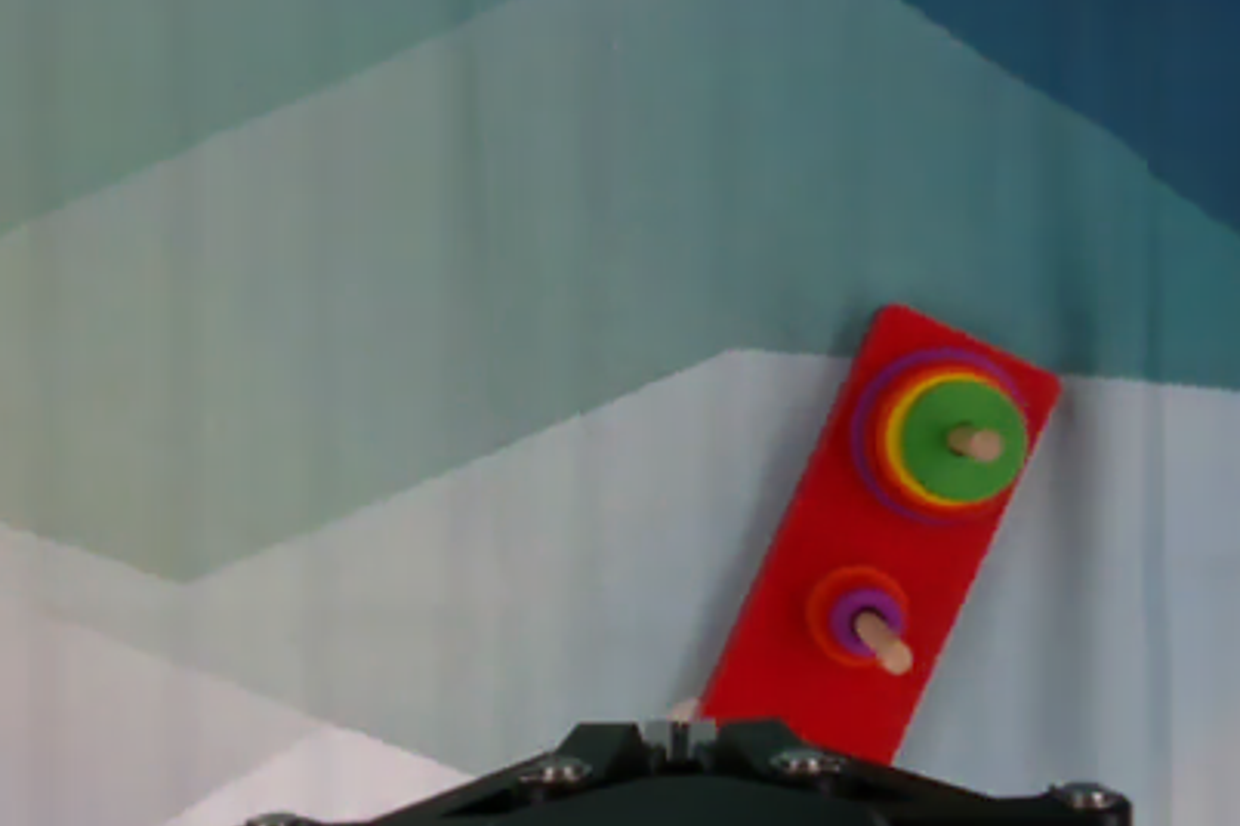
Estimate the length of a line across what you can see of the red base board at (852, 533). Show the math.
Physical size: about 5.8 cm
Edges: (791, 505), (967, 586)
Size in pixels = sqrt((967 - 791)^2 + (586 - 505)^2) = 194 px
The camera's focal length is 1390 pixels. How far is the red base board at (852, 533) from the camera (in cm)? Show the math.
Distance = focal length * physical size / size in pixels = 1390 * 5.8 / 194 = 41.6 cm
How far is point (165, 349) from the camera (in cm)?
41.3
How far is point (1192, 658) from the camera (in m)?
0.436
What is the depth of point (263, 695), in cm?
42.0
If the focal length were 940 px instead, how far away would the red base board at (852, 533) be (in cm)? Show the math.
Distance = focal length * physical size / size in pixels = 940 * 5.8 / 194 = 28.1 cm
